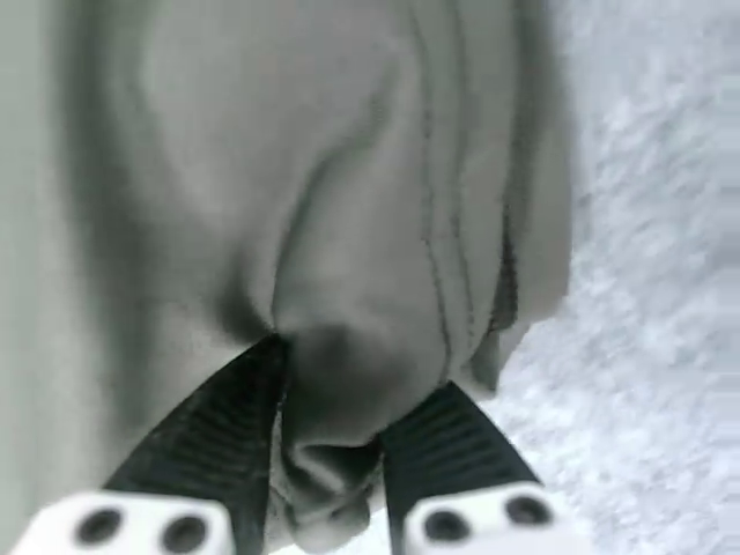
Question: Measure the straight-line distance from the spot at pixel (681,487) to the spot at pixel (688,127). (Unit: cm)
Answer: 10.3 centimetres

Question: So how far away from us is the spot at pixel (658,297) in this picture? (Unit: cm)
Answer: 11.2 centimetres

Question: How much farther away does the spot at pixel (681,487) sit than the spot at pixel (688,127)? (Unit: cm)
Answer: 5.0 centimetres

